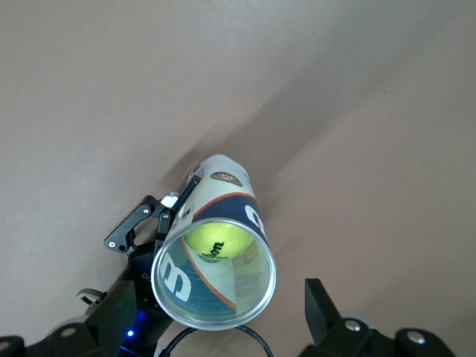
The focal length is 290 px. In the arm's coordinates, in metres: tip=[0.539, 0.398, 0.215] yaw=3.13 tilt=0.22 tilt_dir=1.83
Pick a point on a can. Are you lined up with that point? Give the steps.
Can: at (223, 216)
Where the gripper would land: (220, 233)
Offset right in the picture ≈ 0.003 m
Offset up in the picture ≈ 0.028 m
Picture right, in the arm's axes = (cos(yaw), sin(yaw)) = (cos(3.13), sin(3.13)) = (-1.000, 0.012)
Picture up, in the arm's axes = (-sin(yaw), cos(yaw)) = (-0.012, -1.000)
Move = offset right * picture right + offset up * picture up = 0.003 * (-1.000, 0.012) + 0.028 * (-0.012, -1.000) = (-0.003, -0.028) m
Target = tip + move = (0.539, 0.398) + (-0.003, -0.028) = (0.536, 0.370) m
Length of the move = sqrt((-0.003)^2 + (-0.028)^2) = 0.028 m
Lined up (within 0.02 m)? 0.028 >= 0.02, so no
